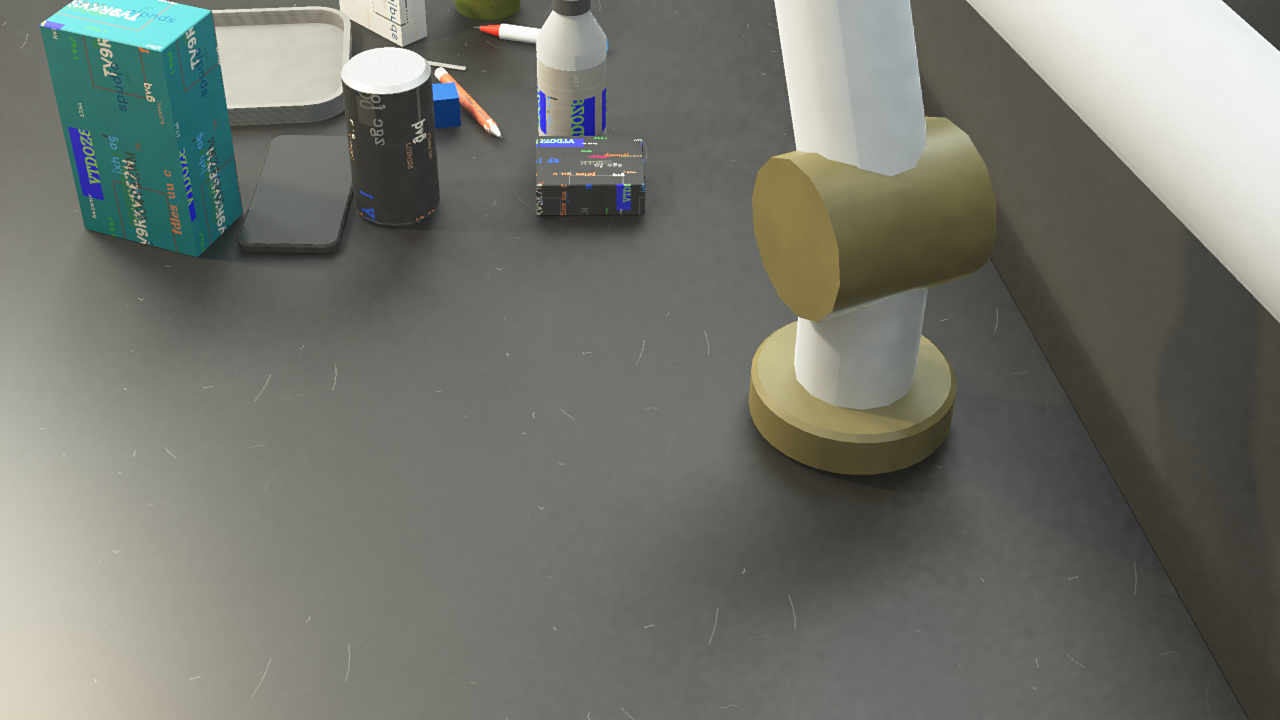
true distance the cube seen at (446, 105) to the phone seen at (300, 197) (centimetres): 16
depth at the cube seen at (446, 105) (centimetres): 143
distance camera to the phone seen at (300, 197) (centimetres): 134
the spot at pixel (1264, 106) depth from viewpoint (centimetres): 72
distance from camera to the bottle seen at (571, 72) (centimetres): 136
